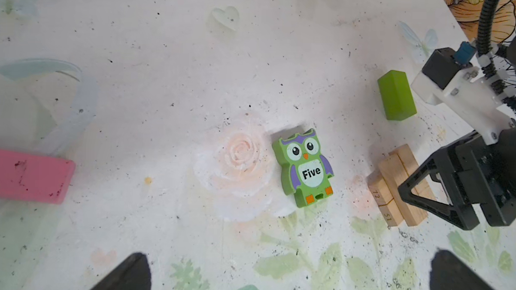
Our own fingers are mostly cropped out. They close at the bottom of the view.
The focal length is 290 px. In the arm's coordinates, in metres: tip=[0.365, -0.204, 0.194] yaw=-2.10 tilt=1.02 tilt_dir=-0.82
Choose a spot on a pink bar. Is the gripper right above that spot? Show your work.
Pink bar: pixel (11, 176)
Spot straight below the gripper: (195, 271)
Gap right in the image ≈ -0.134 m
Gap up in the image ≈ 0.055 m
Image right, in the arm's axes = (cos(yaw), sin(yaw)) = (cos(-2.10), sin(-2.10)) = (-0.505, -0.863)
Image up, in the arm's axes = (-sin(yaw), cos(yaw)) = (0.863, -0.505)
Move = gap right × image right + gap up × image up = -0.134 × (-0.505, -0.863) + 0.055 × (0.863, -0.505) = (0.115, 0.088) m
New position = tip + move = (0.365, -0.204) + (0.115, 0.088) = (0.480, -0.116) m
Length of the move = √(0.115² + 0.088²) = 0.145 m
Lined up (within 0.02 m)? 0.145 ≥ 0.02, so no
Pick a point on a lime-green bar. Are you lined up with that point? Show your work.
Lime-green bar: pixel (396, 96)
Spot straight below the gripper: (195, 271)
Gap right in the image ≈ 0.235 m
Gap up in the image ≈ 0.196 m
Image right, in the arm's axes = (cos(yaw), sin(yaw)) = (cos(-2.10), sin(-2.10)) = (-0.505, -0.863)
Image up, in the arm's axes = (-sin(yaw), cos(yaw)) = (0.863, -0.505)
Move = gap right × image right + gap up × image up = 0.235 × (-0.505, -0.863) + 0.196 × (0.863, -0.505) = (0.050, -0.302) m
New position = tip + move = (0.365, -0.204) + (0.050, -0.302) = (0.415, -0.506) m
Length of the move = √(0.050² + (-0.302)²) = 0.306 m
Lined up (within 0.02 m)? 0.306 ≥ 0.02, so no
